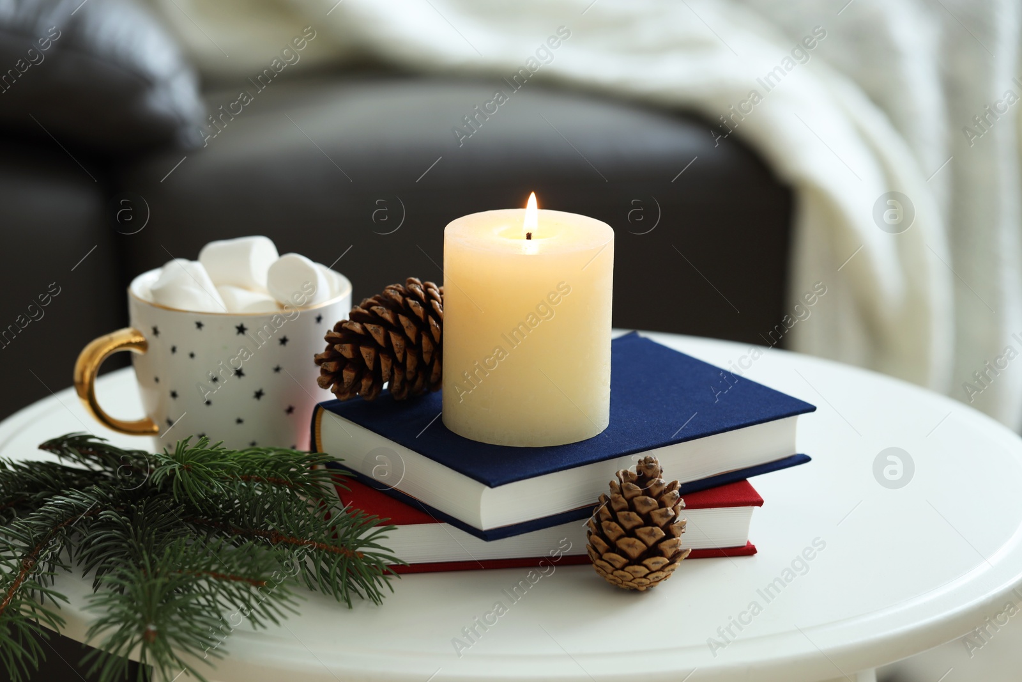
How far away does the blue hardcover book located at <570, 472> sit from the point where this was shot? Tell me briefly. The blue hardcover book located at <570, 472> lies at roughly 63.1 cm from the camera.
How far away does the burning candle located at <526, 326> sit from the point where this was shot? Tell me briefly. The burning candle located at <526, 326> lies at roughly 63.0 cm from the camera.
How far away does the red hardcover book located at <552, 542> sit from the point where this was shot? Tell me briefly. The red hardcover book located at <552, 542> lies at roughly 64.7 cm from the camera.
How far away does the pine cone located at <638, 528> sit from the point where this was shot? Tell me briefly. The pine cone located at <638, 528> lies at roughly 60.8 cm from the camera.
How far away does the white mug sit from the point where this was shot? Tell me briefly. The white mug lies at roughly 72.0 cm from the camera.
